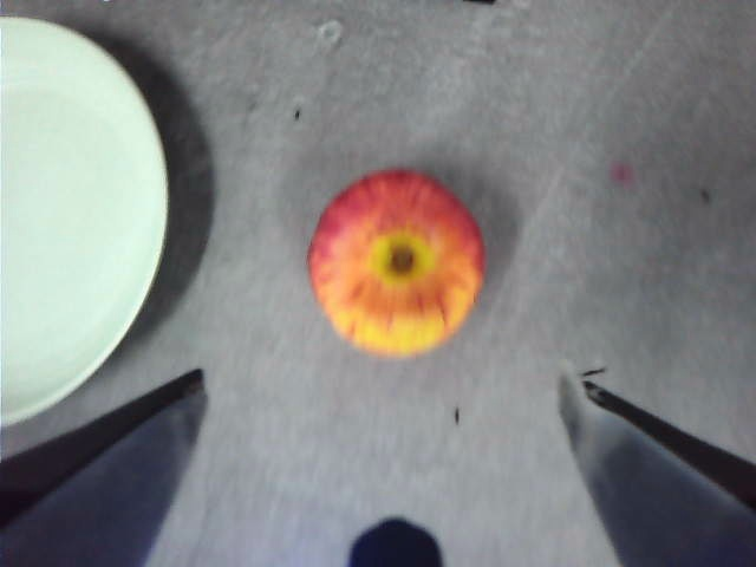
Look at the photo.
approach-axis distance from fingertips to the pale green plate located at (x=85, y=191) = 15.9 cm
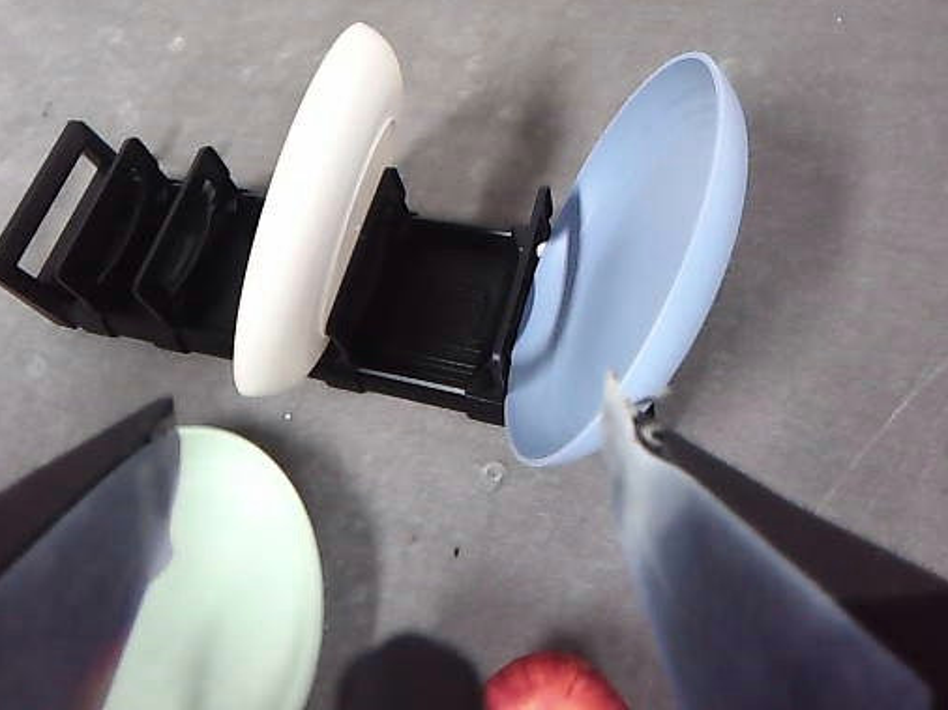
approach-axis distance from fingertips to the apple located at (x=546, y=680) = 14.2 cm
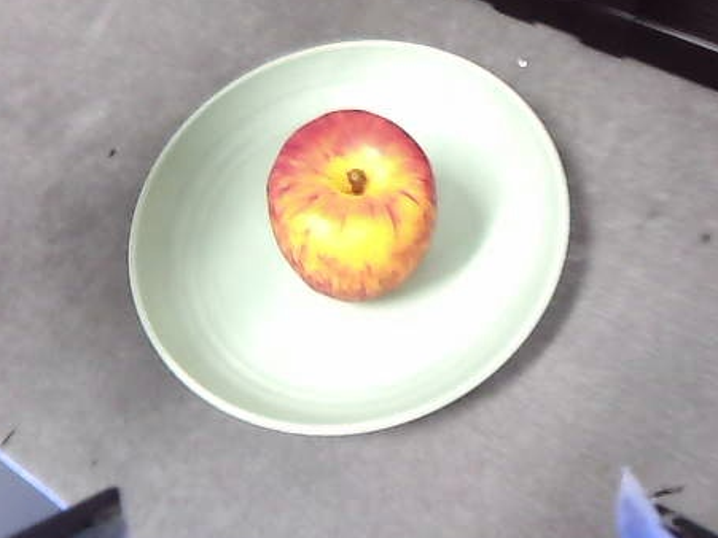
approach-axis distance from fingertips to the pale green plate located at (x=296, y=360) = 18.6 cm
